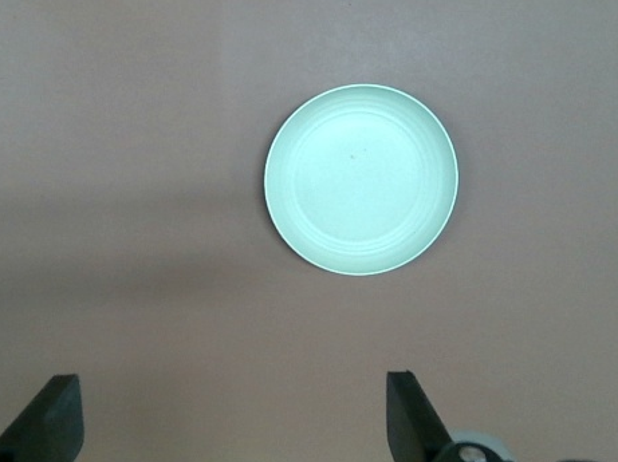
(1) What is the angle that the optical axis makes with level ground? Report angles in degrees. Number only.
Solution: 77
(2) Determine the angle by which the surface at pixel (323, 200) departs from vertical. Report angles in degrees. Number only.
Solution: 88
